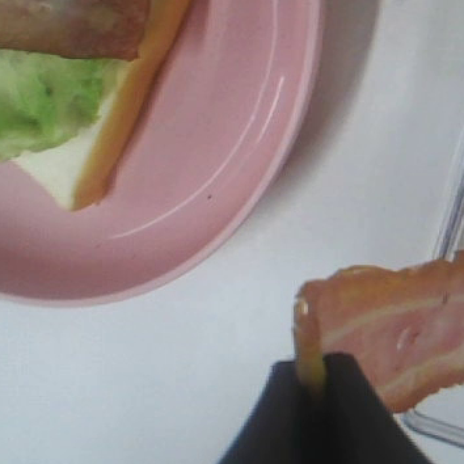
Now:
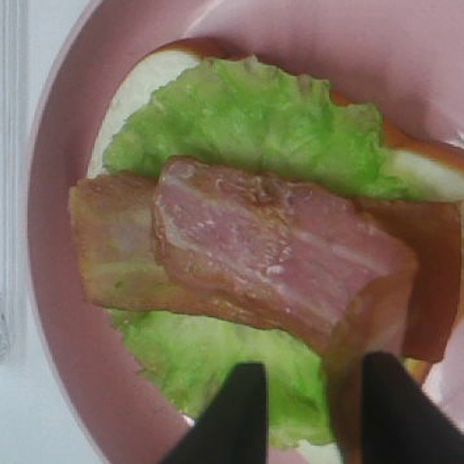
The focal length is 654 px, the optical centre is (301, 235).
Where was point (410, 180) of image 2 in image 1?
out of view
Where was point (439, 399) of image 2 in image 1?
[157, 128]
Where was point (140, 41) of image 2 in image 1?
out of view
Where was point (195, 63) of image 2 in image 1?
out of view
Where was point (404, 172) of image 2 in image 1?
out of view
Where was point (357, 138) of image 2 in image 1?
out of view
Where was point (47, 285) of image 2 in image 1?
out of view
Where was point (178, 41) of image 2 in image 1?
out of view
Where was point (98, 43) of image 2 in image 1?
out of view
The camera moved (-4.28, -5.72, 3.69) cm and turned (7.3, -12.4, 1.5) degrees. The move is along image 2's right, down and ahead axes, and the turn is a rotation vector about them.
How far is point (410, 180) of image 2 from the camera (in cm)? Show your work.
In image 1: out of view, so can't triangulate
Depth by eye ~ 17.3 cm
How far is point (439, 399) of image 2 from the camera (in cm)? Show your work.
In image 1: (157, 128)
Lens distortion: small
Corrected for the turn = (157, 128) rotated by (-7.3, 12.4, -1.5) degrees = (300, 216)
Parallax in y = 216 - 399 = -183 px
Pixels from centre = 216 - 235 = -19 px
Depth = (focal length * move down - pixels from centre * move ahead) / parallax = (654 * (-5.72) - (-19) * 3.69) / (-183) = (-3740.88 - (-70.11)) / (-183) = -3670.77 / (-183) = 20.1 cm
